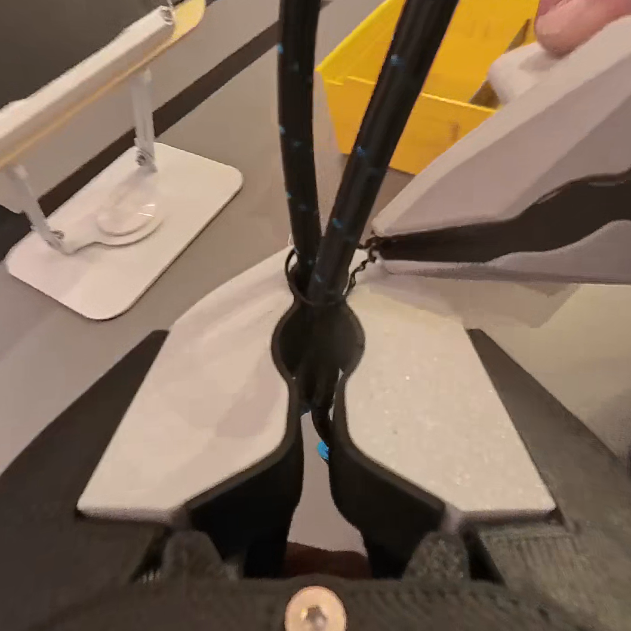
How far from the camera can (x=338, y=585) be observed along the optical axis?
0.054 m

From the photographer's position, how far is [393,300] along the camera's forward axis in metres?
0.102

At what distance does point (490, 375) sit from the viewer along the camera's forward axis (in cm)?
8.4

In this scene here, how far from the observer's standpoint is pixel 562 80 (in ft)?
0.293

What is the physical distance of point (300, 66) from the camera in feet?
0.261

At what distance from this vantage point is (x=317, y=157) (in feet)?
1.753

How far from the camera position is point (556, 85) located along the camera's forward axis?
9.0cm

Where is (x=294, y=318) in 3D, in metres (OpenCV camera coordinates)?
(-0.004, 0.000, 0.098)

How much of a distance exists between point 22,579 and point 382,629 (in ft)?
0.137

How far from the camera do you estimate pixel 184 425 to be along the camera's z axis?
76 millimetres

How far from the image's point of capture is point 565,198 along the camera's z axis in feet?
0.354

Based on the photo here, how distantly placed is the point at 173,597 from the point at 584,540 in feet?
0.161

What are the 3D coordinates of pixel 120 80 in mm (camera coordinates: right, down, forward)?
(-159, -195, 383)

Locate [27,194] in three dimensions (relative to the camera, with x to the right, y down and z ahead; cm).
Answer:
(-23.5, -10.2, 39.1)
